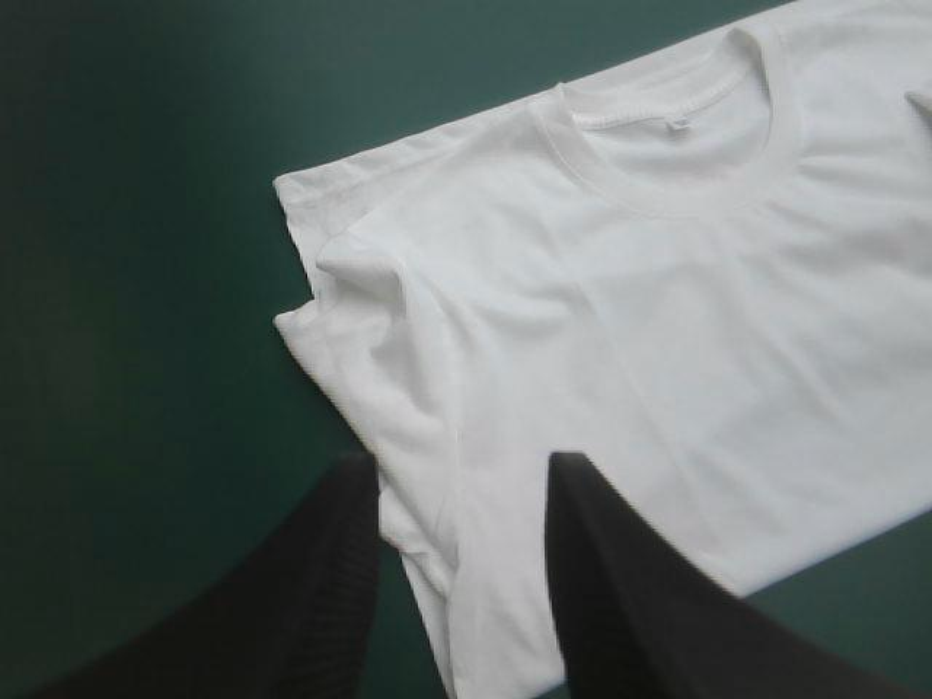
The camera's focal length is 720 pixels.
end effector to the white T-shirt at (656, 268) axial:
319mm.
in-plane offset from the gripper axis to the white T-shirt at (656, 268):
121mm right / 58mm down.
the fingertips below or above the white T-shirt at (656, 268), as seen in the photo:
Below.
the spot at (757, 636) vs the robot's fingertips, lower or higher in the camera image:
Lower.
